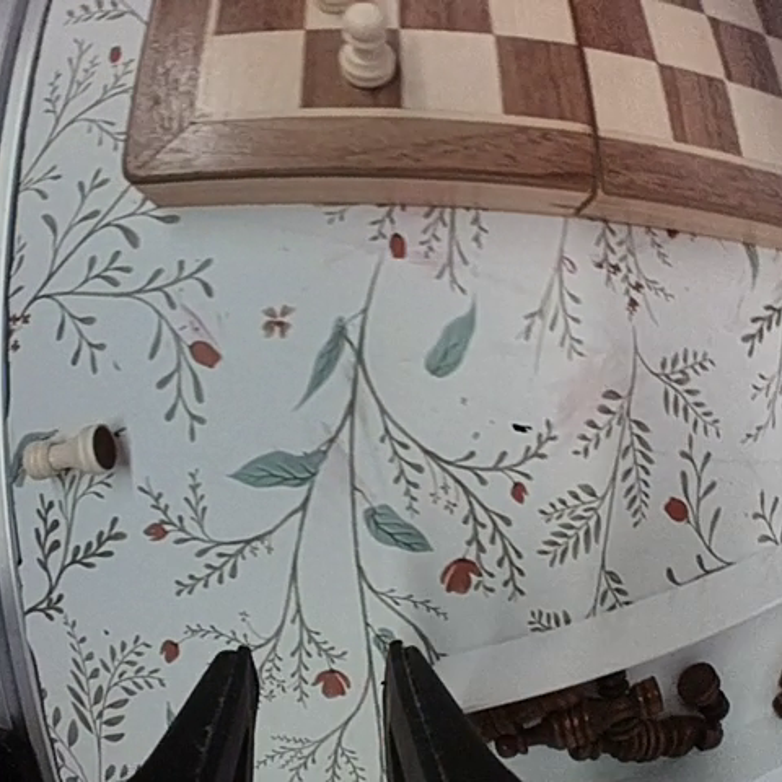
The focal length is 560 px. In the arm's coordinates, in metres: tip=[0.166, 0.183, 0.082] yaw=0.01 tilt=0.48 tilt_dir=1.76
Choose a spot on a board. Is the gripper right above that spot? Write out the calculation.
Board: at (246, 114)
Where the gripper would land: (337, 561)
Error right in the picture ≈ -0.022 m
Error up in the picture ≈ 0.135 m
Picture right, in the arm's axes = (cos(yaw), sin(yaw)) = (cos(0.01), sin(0.01)) = (1.000, 0.010)
Picture up, in the arm's axes = (-sin(yaw), cos(yaw)) = (-0.010, 1.000)
Move = error right × picture right + error up × picture up = -0.022 × (1.000, 0.010) + 0.135 × (-0.010, 1.000) = (-0.023, 0.135) m
New position = tip + move = (0.166, 0.183) + (-0.023, 0.135) = (0.143, 0.318) m
Distance to move = √((-0.023)² + 0.135²) = 0.137 m
Lined up (within 0.02 m)? 0.137 ≥ 0.02, so no
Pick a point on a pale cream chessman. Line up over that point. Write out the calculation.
Pale cream chessman: at (365, 56)
Where the gripper would land: (337, 561)
Error right in the picture ≈ 0.014 m
Error up in the picture ≈ 0.146 m
Picture right, in the arm's axes = (cos(yaw), sin(yaw)) = (cos(0.01), sin(0.01)) = (1.000, 0.010)
Picture up, in the arm's axes = (-sin(yaw), cos(yaw)) = (-0.010, 1.000)
Move = error right × picture right + error up × picture up = 0.014 × (1.000, 0.010) + 0.146 × (-0.010, 1.000) = (0.013, 0.146) m
New position = tip + move = (0.166, 0.183) + (0.013, 0.146) = (0.179, 0.329) m
Distance to move = √(0.013² + 0.146²) = 0.147 m
Lined up already (within 0.02 m)? 0.147 ≥ 0.02, so no
